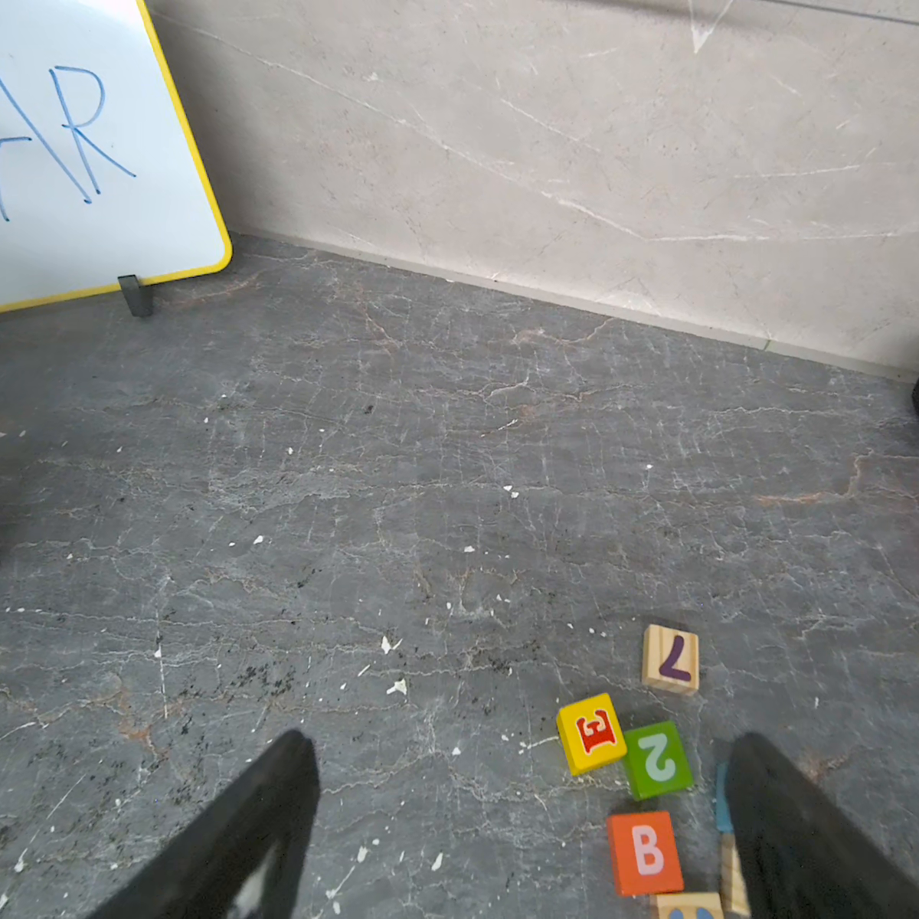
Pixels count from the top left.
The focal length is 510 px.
**Question:** In this wrist photo, which way must the bare wooden block @ <672, 649> be shifted sideways to sit at the horizontal centre?
**Answer:** Left.

**Question:** Would a 8 cm gap between the fingers be wide enough for the green block @ <657, 763>?
**Answer:** Yes.

**Question:** Which horizontal direction should the green block @ <657, 763> be moved so that it is in the centre of the image, not off to one side?
**Answer:** Left.

